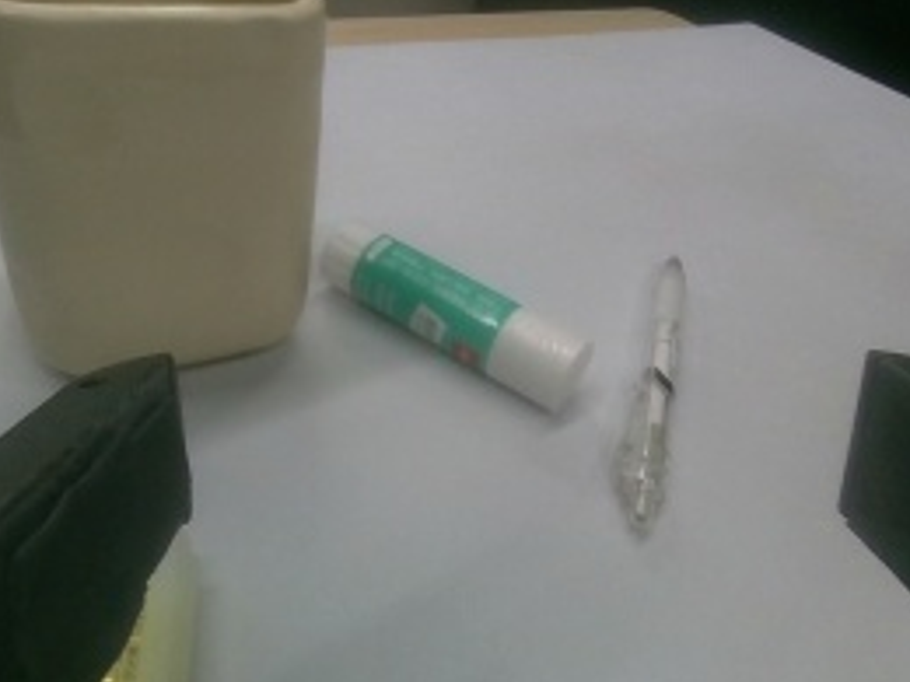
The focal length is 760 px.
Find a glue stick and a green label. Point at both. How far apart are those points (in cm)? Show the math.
Glue stick: at (460, 313), depth ≈ 24.4 cm
Green label: at (407, 285), depth ≈ 25.2 cm
Offset in the image plane ≈ 2.0 cm
Depth offset = 25.2 - 24.4 = 0.8 cm
Total distance = √(offset in the image plane² + depth offset²) = √(2.0² + 0.8²) = 2.2 cm
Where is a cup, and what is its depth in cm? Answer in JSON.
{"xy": [138, 22], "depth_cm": 15.9}
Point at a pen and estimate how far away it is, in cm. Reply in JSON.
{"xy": [645, 438], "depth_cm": 23.5}
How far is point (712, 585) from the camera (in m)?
0.206
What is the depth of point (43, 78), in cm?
16.0
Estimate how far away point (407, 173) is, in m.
0.354
